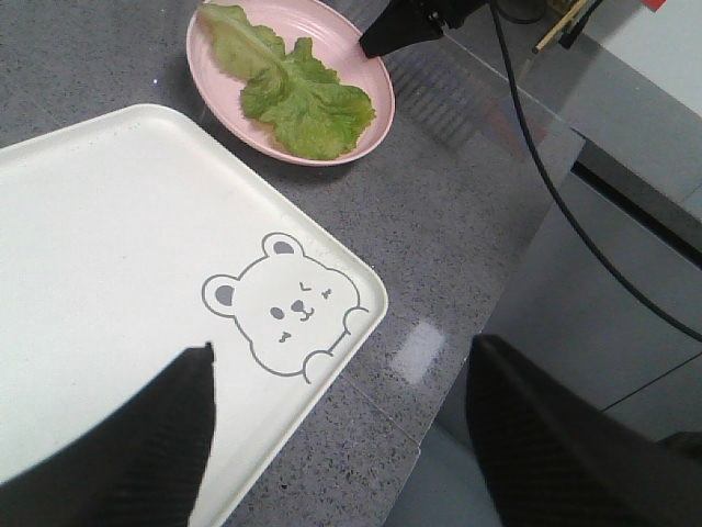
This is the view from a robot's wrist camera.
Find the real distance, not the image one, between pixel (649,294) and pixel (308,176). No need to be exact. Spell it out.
sixty-nine centimetres
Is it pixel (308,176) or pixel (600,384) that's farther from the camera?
pixel (600,384)
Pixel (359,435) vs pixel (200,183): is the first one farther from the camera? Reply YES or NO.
NO
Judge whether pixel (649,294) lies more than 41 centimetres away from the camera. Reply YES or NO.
YES
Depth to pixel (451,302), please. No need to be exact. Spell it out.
forty-six centimetres
